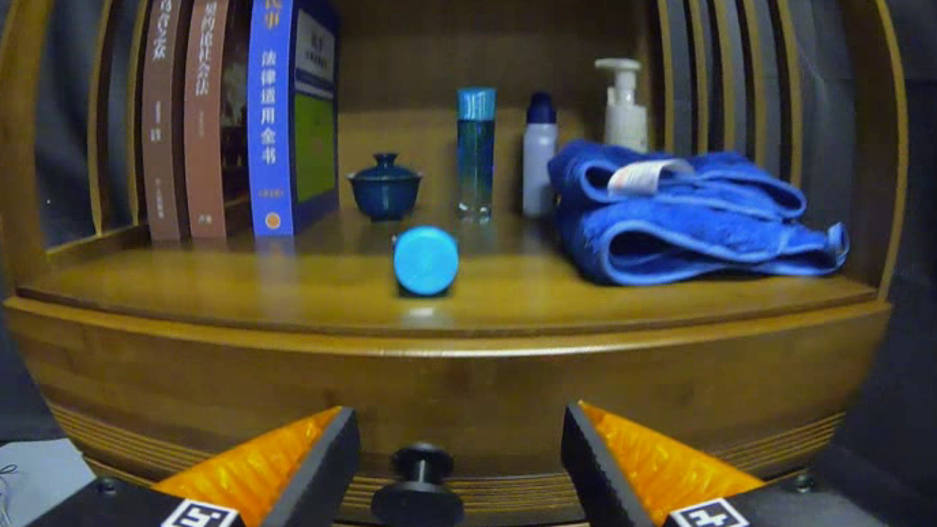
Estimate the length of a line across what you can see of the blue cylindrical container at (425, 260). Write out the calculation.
Actual size ≈ 3.3 cm
Edges: (392, 261), (459, 261)
Apparent size = 459 - 392 = 67 px
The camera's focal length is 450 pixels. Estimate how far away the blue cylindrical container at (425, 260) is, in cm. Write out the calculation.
Distance from the camera = focal length * actual size / apparent size = 450 * 3.3 / 67 = 22.2 cm
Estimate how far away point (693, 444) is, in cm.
18.9
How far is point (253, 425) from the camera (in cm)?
18.1
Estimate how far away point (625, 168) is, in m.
0.243
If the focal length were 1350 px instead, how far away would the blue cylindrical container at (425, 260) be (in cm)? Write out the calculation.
Distance from the camera = focal length * actual size / apparent size = 1350 * 3.3 / 67 = 66.5 cm
